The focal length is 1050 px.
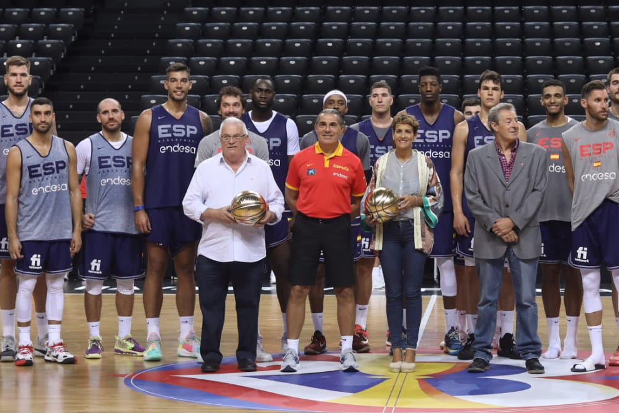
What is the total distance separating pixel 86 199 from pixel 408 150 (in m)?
2.50

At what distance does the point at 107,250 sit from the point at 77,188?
518 millimetres

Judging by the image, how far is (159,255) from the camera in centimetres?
773

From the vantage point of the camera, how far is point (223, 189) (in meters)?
6.97

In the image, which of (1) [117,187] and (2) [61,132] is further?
(2) [61,132]

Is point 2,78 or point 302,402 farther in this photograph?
point 2,78

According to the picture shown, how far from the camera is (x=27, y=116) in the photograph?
7838 mm

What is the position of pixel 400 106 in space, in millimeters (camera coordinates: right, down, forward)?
(1249, -1369, 14343)

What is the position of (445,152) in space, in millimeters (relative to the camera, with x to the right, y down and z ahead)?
(991, -395, 7665)

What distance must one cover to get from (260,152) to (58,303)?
180 centimetres

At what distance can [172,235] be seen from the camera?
766cm

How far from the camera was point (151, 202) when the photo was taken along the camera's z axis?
302 inches

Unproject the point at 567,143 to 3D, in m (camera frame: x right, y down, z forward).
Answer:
(1.74, -0.42, 7.04)

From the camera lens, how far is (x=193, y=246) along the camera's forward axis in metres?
7.73

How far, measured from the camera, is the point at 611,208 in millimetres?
6893

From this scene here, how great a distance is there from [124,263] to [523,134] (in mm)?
3038

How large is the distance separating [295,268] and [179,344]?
1437 mm

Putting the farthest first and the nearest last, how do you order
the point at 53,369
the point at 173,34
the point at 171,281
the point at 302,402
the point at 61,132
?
1. the point at 173,34
2. the point at 61,132
3. the point at 171,281
4. the point at 53,369
5. the point at 302,402

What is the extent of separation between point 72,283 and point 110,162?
5379 mm

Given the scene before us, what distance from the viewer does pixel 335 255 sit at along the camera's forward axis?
23.0ft

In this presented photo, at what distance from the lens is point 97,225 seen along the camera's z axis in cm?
778

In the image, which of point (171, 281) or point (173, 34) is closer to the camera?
point (171, 281)

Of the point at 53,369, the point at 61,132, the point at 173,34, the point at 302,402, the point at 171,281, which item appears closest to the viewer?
the point at 302,402
